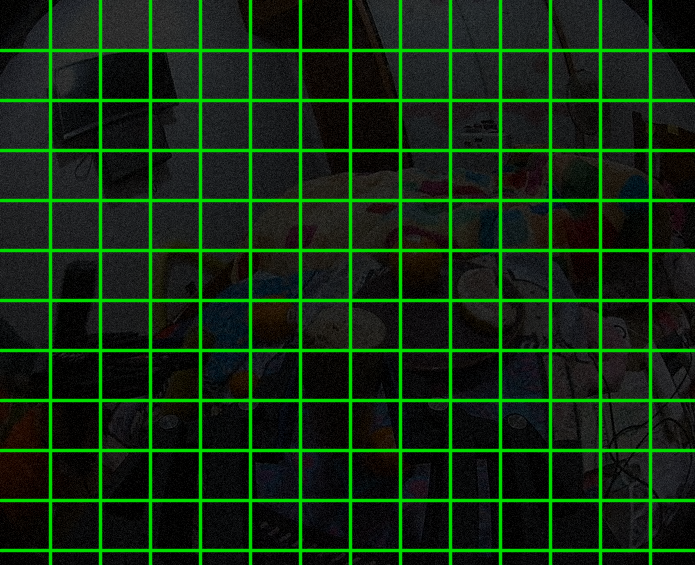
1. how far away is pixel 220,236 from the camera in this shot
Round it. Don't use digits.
one hundred fifty-five centimetres
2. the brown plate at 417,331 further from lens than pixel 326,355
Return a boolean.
true
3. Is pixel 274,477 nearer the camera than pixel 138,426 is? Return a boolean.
true
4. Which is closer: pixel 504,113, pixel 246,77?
pixel 504,113
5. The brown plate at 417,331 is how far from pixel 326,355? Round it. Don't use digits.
twenty centimetres
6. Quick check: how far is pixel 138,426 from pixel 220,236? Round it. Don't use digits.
one hundred fifty centimetres
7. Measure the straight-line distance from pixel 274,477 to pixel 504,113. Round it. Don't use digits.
two hundred twenty-four centimetres
